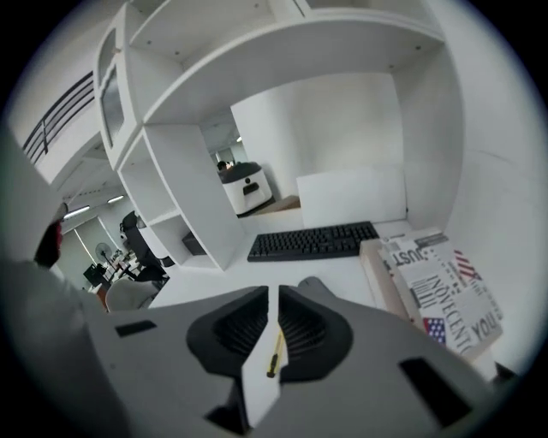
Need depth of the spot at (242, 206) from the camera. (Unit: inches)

45.4

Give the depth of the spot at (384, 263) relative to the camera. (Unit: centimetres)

21.7

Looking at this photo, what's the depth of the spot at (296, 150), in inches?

33.5

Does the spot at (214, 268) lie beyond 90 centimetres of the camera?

No

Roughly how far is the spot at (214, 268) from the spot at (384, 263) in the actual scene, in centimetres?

51.2

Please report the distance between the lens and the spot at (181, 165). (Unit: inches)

12.3

